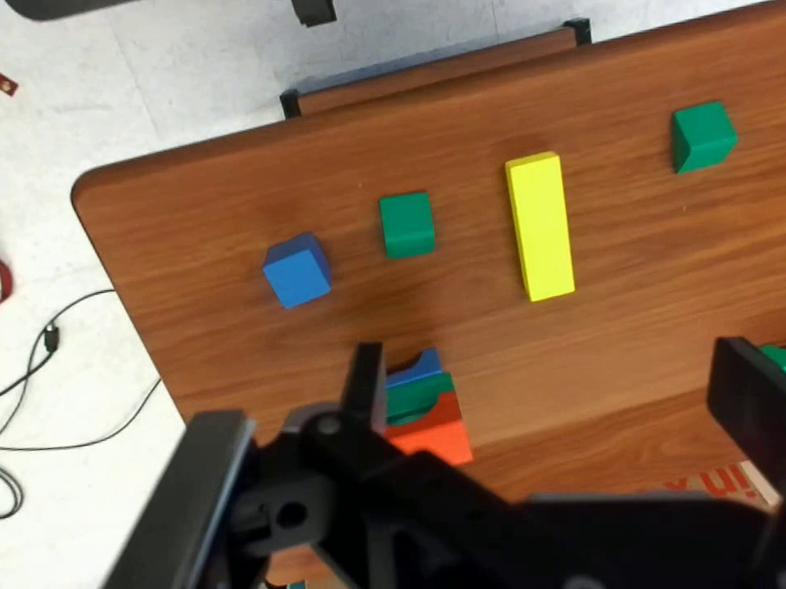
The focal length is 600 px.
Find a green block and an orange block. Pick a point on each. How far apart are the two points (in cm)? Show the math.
Green block: pixel (701, 125), depth ≈ 35.4 cm
Orange block: pixel (435, 434), depth ≈ 33.4 cm
Gap across the image ≈ 23.7 cm
Depth gap = 35.4 - 33.4 = 2.0 cm
Straight-line distance = √(gap across the image² + depth gap²) = √(23.7² + 2.0²) = 23.8 cm
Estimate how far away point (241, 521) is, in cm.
10.6
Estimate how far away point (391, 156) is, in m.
0.349
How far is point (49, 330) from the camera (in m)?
1.178
